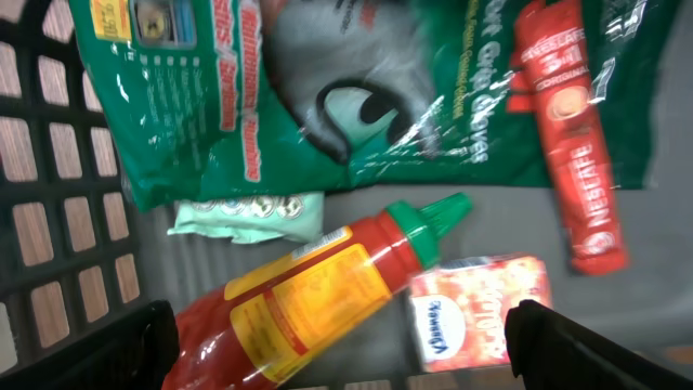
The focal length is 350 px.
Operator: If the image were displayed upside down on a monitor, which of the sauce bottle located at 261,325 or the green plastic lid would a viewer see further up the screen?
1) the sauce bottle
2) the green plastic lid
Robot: 1
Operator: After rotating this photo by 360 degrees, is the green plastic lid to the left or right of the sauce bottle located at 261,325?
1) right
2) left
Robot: 1
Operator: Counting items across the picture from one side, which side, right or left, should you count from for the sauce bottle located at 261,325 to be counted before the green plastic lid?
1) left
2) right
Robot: 1
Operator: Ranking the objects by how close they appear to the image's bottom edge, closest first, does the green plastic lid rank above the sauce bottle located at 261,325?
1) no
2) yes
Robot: 1
